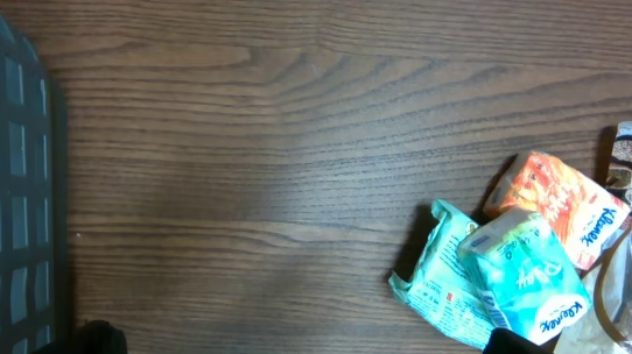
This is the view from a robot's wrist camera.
1. left or right of the jaws: the orange packet seen at (541, 186)
A. left B. right
B
2. I need the approach-axis distance from the fingertips to the orange packet seen at (541, 186).
A. 1.6 inches B. 6.4 inches C. 3.2 inches
B
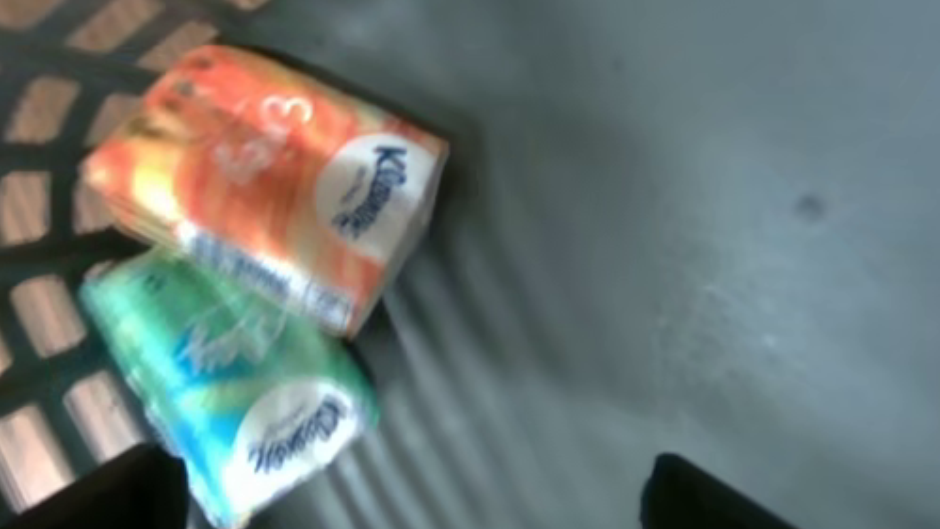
3. left or right of the jaws: the orange pack seen at (262, 172)
A. right B. left
B
4. I need the approach-axis distance from the fingertips to the teal pack seen at (249, 384).
A. 0.8 inches B. 4.2 inches C. 2.4 inches D. 1.4 inches
C
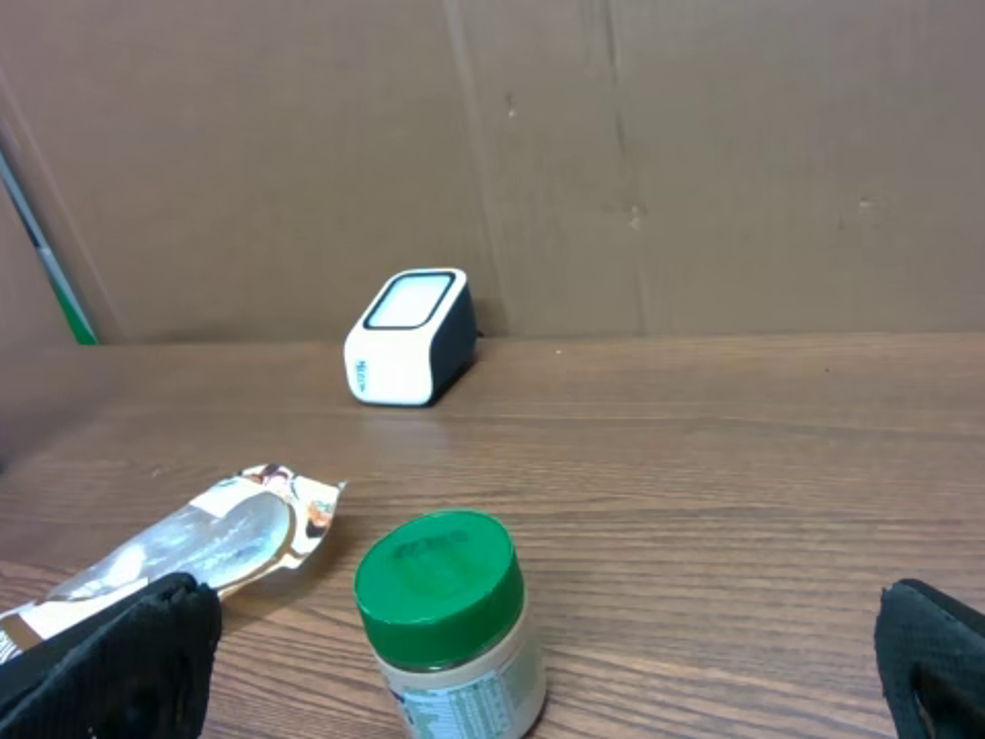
5. left or right of the jaws: the jar seen at (440, 586)
A. left B. right
A
6. I need the approach-axis distance from the fingertips to the jar seen at (440, 586).
A. 4.9 inches B. 7.6 inches
A
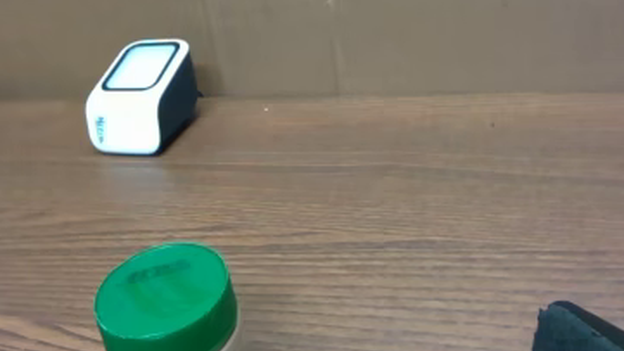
7. left or right of the jaws: the jar seen at (166, 306)
A. left B. right
A
8. I need the approach-axis distance from the fingertips to the jar seen at (166, 306).
A. 2.3 inches B. 10.5 inches C. 4.9 inches
C
